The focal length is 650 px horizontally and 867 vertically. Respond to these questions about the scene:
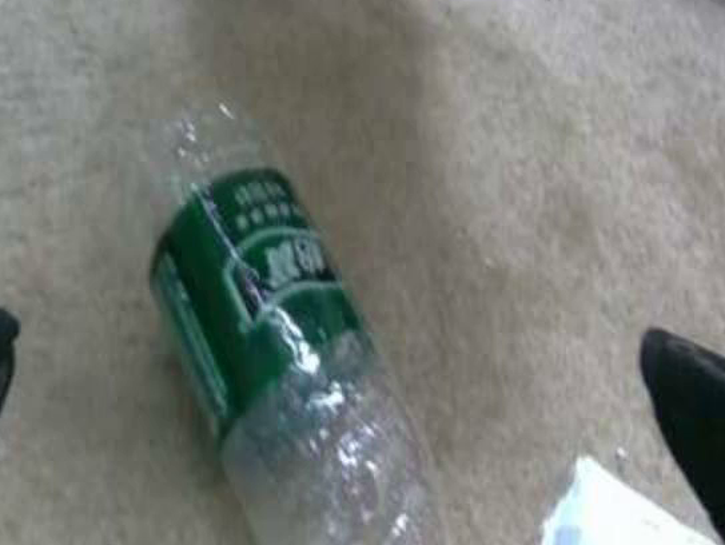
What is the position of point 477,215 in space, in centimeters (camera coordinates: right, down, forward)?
(5.9, -2.2, 35.1)

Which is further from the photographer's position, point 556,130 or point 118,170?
point 556,130

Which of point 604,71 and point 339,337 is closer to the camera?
point 339,337

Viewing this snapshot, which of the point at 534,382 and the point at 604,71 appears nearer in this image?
the point at 534,382

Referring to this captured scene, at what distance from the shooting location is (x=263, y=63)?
35.7cm

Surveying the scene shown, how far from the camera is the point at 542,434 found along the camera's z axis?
28.8 cm

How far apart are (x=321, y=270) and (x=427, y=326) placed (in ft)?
0.33

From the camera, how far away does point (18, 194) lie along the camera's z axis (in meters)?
0.26

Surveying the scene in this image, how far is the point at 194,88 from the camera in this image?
326mm

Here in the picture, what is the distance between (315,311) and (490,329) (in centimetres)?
13.4

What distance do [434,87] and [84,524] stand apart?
0.28m

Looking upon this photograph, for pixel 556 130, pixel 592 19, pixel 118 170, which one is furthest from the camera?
pixel 592 19

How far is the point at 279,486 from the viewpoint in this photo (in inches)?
7.49

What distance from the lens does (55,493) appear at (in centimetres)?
19.9

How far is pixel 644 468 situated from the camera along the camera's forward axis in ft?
0.98

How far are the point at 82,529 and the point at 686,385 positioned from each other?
17.5cm

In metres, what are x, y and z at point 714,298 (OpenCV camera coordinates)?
(0.196, 0.012, 0.388)

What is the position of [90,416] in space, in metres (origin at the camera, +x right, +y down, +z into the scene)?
(-0.096, 0.038, 0.216)

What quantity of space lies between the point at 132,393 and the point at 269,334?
0.227 ft

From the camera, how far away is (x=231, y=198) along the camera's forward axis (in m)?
0.20

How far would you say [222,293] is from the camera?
19.4cm

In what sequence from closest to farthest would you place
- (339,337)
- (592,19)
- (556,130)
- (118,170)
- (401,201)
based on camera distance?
(339,337) → (118,170) → (401,201) → (556,130) → (592,19)

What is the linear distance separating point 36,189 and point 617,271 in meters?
0.29
